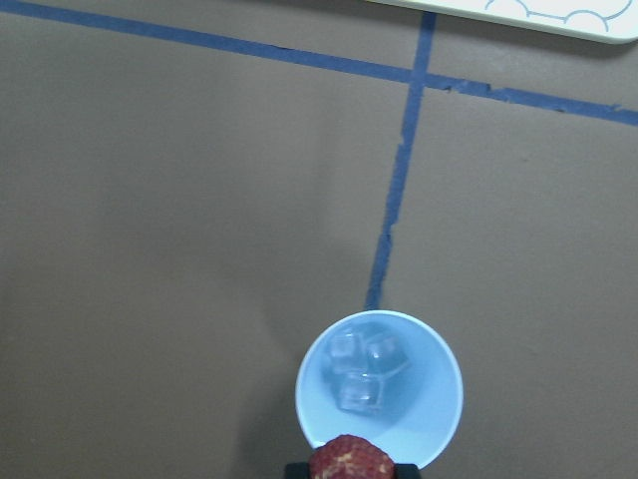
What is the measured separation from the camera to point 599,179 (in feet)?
1.000

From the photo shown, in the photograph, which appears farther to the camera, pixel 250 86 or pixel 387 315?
pixel 250 86

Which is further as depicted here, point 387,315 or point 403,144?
point 403,144

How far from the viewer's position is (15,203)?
313 millimetres

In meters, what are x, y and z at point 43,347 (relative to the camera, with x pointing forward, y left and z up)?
(0.304, 0.182, -0.069)

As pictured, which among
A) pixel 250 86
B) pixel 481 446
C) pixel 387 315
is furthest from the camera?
pixel 250 86

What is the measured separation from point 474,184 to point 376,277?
0.090 m

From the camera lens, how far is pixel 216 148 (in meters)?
0.313

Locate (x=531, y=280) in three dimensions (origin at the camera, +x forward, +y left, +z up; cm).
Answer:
(30.0, -13.7, -2.5)

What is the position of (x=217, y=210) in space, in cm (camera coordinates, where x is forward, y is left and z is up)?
(31.0, 6.8, 2.1)

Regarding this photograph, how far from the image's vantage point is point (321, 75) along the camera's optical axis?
0.315 m

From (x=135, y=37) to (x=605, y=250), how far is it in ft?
1.140

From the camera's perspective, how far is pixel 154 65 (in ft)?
1.046

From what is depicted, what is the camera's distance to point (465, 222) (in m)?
0.305

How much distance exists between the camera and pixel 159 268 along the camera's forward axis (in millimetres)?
307

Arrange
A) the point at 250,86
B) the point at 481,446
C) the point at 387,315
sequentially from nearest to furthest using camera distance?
the point at 387,315
the point at 481,446
the point at 250,86

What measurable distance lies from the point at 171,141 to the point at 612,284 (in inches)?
12.01

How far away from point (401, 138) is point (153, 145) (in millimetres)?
168

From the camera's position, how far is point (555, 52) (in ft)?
1.026

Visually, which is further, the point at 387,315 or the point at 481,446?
the point at 481,446

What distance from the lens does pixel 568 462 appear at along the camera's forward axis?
0.290 m

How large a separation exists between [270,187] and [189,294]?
0.291ft
